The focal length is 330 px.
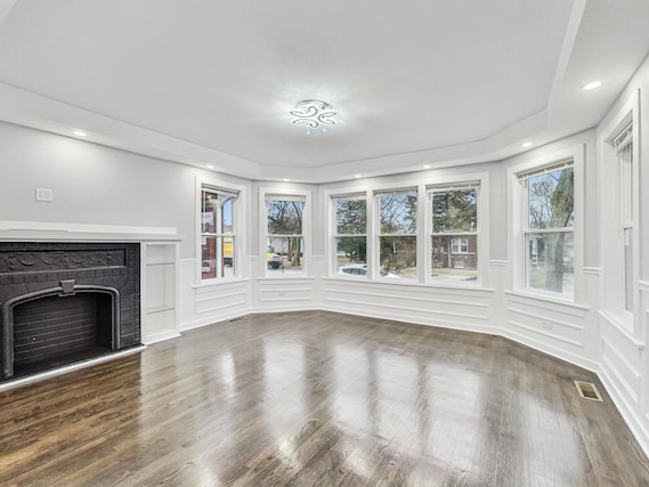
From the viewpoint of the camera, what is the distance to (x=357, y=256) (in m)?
6.03

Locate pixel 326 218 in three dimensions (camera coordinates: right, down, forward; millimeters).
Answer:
(53, -481, 6228)

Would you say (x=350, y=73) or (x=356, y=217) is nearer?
(x=350, y=73)

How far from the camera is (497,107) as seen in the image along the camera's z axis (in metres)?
3.33

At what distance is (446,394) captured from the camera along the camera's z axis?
277cm

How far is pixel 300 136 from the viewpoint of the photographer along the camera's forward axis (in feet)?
14.2

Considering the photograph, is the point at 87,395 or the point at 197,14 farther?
the point at 87,395

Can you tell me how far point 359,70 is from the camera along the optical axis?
2622 mm

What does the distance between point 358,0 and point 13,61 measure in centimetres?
271

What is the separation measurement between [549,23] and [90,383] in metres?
4.59

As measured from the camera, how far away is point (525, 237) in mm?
4293

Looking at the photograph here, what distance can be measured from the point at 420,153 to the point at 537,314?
2.71 meters

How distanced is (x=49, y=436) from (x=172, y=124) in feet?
10.4

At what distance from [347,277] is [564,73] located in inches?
171

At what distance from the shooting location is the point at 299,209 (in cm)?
640

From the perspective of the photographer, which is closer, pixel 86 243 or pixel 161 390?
pixel 161 390

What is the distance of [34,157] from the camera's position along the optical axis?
11.7ft

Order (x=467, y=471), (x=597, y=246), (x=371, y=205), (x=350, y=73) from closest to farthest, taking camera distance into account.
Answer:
1. (x=467, y=471)
2. (x=350, y=73)
3. (x=597, y=246)
4. (x=371, y=205)

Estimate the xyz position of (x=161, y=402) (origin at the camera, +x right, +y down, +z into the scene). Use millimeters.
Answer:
(-1328, 1294, 2717)

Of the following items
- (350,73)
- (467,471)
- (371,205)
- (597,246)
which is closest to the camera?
(467,471)

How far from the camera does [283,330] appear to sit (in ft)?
15.8

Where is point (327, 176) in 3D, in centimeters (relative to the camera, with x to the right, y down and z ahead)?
(7, -123, 595)

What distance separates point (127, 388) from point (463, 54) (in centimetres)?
393
